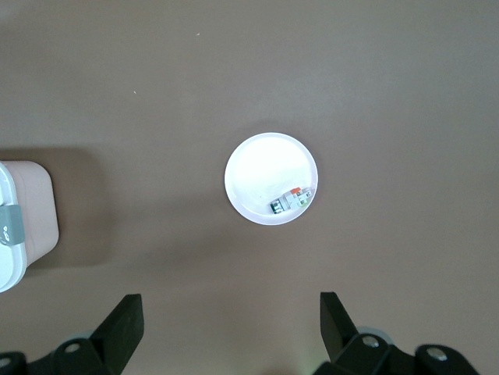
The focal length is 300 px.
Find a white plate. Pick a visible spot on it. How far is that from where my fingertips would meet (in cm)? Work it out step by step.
Where the fingertips would meet: at (231, 298), depth ~ 16.4 cm
White plate: at (270, 164), depth ~ 60.5 cm
Forward = object depth - fingertip depth = 60.5 - 16.4 = 44.1 cm
Right of the fingertips ~ 5.0 cm
Down from the fingertips ~ -10.8 cm
Distance = sqrt(forward**2 + right**2 + down**2) = sqrt(44.1**2 + 5.0**2 + (-10.8)**2) = 45.7 cm
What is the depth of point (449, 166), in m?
0.602
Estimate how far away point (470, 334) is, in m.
0.656
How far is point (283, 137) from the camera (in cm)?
59.2
